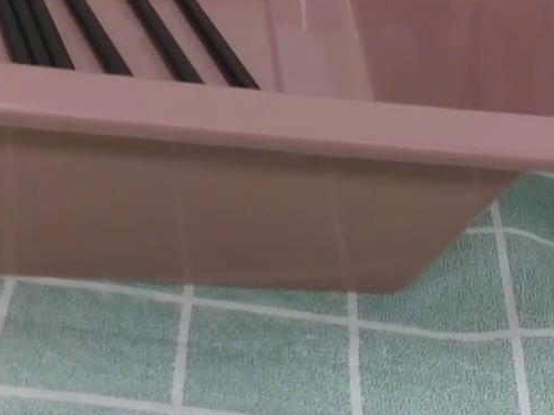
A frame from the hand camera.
Q: Looking at this photo, is the point at (529, 213) farther from the camera than the container seen at (133, 109)? Write 1 for yes and 0 for no.
A: 1
Q: Between the container seen at (133, 109) and the point at (529, 213), how far is it?
A: 17.3 centimetres
Q: Work out which of the point at (445, 364) and the point at (352, 182) is closer to the camera.
A: The point at (352, 182)
Q: If you measured straight from the point at (445, 364) to the point at (157, 308) with a ruler, what would you get?
A: 8.0 centimetres
